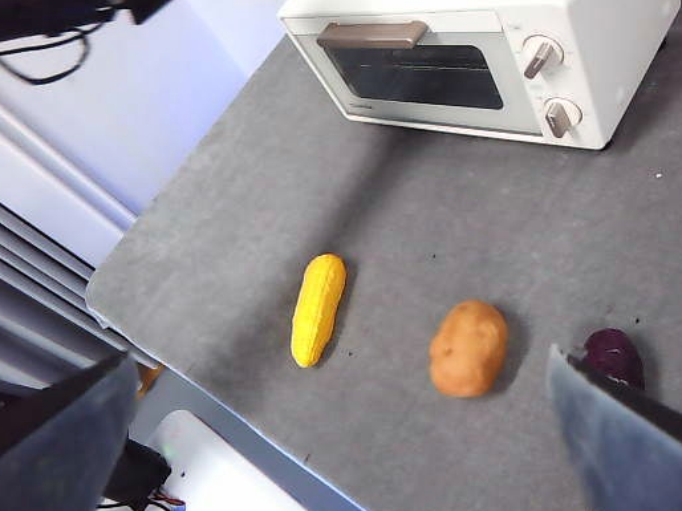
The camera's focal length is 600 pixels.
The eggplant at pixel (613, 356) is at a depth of 46.1 cm.
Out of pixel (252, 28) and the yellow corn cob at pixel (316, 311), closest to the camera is the yellow corn cob at pixel (316, 311).
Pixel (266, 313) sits 72.7 cm from the camera.
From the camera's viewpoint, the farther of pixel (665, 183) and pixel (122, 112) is pixel (122, 112).
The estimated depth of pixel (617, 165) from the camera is 59.7 cm.
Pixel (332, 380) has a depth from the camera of 62.7 cm.
